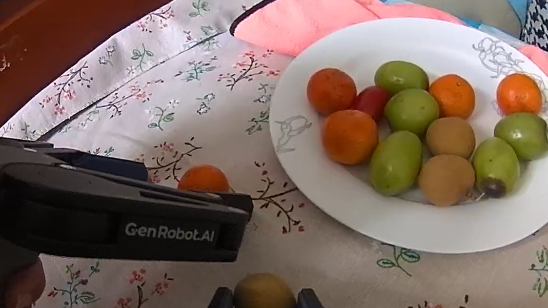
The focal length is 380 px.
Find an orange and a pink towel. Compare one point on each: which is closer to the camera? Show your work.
Orange: pixel (350, 132), depth ≈ 19.6 cm
Pink towel: pixel (307, 12), depth ≈ 29.9 cm
Compare the depths: 19.6 < 29.9
Answer: orange
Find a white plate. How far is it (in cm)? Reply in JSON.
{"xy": [441, 46], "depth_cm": 24.8}
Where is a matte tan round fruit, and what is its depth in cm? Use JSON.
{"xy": [447, 176], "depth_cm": 17.2}
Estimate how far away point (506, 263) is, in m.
0.162
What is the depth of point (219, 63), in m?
0.324
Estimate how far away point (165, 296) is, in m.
0.196
